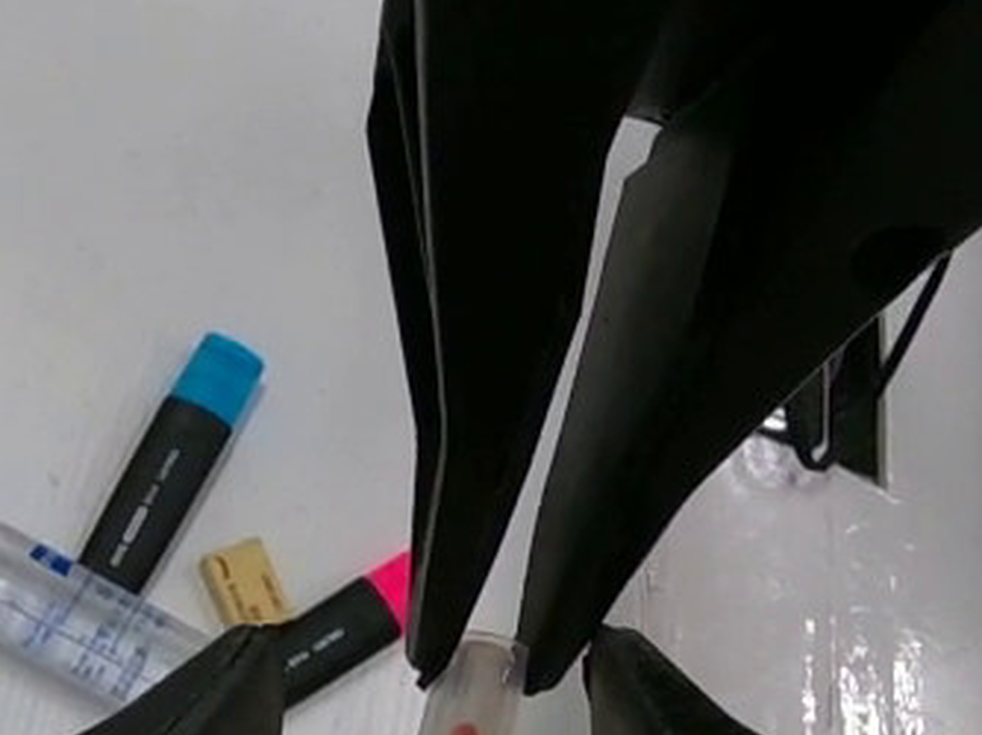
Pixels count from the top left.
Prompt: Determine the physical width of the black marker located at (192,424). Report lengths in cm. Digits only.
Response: 2.5

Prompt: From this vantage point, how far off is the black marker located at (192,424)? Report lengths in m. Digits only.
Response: 0.412

